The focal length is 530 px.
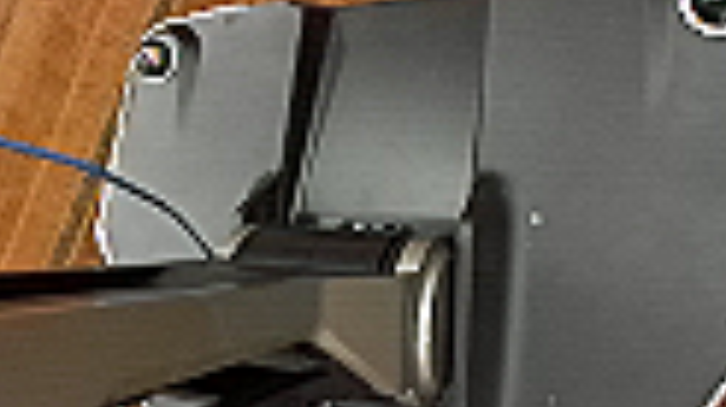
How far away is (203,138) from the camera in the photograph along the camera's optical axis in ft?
1.85

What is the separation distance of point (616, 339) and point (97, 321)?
0.32m

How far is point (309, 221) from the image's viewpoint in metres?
0.52

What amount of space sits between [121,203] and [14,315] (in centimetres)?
46.9

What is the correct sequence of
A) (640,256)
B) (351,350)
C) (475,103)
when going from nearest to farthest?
(351,350) < (640,256) < (475,103)

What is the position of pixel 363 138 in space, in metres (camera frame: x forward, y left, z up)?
(0.514, -0.001, 0.062)

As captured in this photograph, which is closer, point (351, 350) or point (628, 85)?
point (351, 350)

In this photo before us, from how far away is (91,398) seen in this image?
0.570 ft

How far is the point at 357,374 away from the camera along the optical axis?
1.003 feet

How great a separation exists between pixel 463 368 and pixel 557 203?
0.457 feet

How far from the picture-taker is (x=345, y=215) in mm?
507

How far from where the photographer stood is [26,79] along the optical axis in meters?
1.10

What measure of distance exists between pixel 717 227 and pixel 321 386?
28.1 centimetres

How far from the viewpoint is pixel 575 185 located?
383 mm

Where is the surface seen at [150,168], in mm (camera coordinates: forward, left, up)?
(589, 224, 38)

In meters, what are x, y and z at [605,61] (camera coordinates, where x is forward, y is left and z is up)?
(0.388, -0.183, 0.107)

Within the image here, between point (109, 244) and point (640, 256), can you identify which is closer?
point (640, 256)

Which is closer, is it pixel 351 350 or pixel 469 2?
pixel 351 350

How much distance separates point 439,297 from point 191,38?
16.36 inches

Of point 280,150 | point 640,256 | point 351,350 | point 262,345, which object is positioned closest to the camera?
point 262,345

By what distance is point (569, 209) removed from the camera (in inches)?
15.01

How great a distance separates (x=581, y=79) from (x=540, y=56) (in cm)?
3.9

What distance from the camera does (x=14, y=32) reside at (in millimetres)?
1067
